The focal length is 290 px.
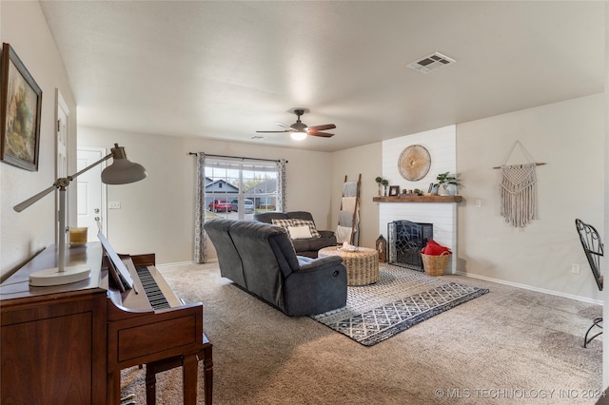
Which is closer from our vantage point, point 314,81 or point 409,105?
point 314,81

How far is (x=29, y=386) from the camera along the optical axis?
0.93 m

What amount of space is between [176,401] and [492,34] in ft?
10.8

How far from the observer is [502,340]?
2514 millimetres

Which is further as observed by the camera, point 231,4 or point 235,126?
point 235,126

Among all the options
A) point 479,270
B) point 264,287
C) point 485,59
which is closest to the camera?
point 485,59

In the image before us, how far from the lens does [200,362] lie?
2.28 metres

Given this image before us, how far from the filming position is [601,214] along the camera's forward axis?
11.2 feet

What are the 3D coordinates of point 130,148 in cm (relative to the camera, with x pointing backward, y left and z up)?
(-508, 300, 93)

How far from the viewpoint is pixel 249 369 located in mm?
2107

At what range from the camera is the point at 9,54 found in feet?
3.93

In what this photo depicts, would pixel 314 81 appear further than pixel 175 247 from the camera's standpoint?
No

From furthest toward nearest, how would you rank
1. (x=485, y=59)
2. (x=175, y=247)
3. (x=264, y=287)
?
(x=175, y=247) > (x=264, y=287) > (x=485, y=59)

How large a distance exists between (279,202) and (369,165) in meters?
2.16

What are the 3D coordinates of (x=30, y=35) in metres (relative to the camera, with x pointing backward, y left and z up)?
(-1.62, 1.51, 0.92)

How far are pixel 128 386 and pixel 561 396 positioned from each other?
2.79 m

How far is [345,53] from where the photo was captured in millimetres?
2432

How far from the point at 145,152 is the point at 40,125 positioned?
12.1 feet

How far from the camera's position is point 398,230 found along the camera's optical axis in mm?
5633

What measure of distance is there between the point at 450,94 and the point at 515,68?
2.39ft

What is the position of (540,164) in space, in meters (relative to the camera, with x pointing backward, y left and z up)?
(-3.85, -3.08, 0.49)

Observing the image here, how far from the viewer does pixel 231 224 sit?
11.3 ft

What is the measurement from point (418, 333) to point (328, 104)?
2743 millimetres
